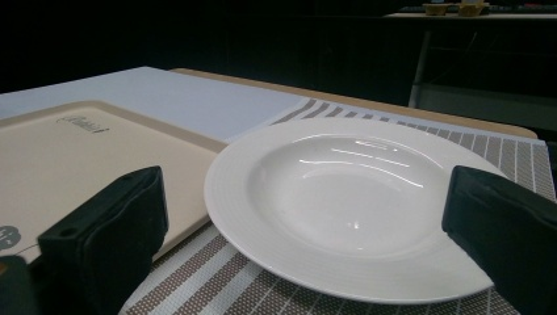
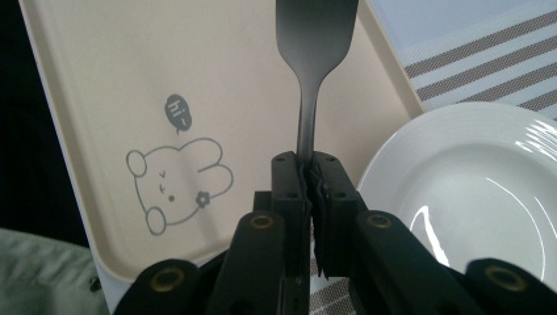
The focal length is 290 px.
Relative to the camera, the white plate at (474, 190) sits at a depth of 222 millimeters.
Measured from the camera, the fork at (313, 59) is 94 millimeters away.
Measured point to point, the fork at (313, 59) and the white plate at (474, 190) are 201 millimeters apart.
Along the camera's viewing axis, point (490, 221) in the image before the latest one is 72 millimeters out.
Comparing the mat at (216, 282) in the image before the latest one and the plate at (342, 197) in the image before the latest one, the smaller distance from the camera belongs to the mat.
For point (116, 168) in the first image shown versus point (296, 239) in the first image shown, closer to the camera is point (296, 239) in the first image shown.
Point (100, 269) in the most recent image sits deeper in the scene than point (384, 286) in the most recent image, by 150 millimeters.
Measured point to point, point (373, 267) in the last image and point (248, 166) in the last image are 170 millimeters apart.
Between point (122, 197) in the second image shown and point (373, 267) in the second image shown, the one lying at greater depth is point (122, 197) in the second image shown.
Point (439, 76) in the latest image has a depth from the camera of 250 millimeters.
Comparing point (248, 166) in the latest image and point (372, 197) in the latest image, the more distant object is point (248, 166) in the latest image.
